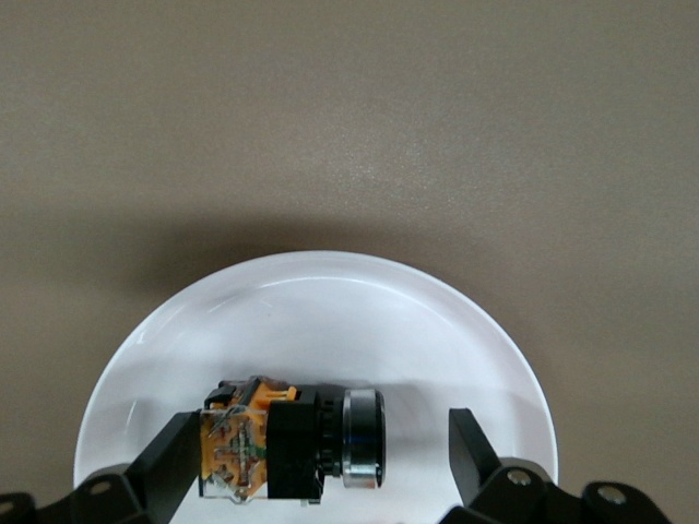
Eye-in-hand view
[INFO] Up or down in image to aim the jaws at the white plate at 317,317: up
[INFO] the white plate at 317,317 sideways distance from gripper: left 3 mm
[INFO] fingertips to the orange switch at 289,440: 18 mm
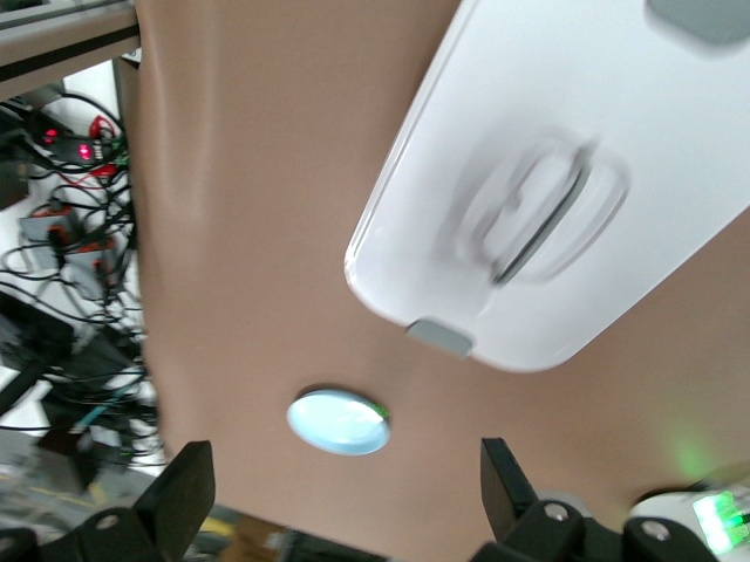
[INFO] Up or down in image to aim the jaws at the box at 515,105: up
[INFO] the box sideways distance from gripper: right 102 mm
